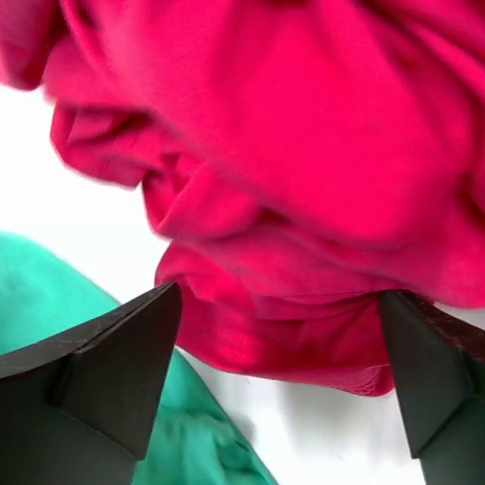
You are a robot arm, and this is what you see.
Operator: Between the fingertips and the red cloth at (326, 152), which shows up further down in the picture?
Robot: The fingertips.
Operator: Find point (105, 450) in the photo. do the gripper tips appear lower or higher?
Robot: Higher.
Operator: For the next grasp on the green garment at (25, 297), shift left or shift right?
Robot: Left.
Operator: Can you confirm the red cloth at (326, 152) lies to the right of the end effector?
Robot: Yes.
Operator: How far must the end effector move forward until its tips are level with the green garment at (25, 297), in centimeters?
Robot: About 6.4 centimeters.
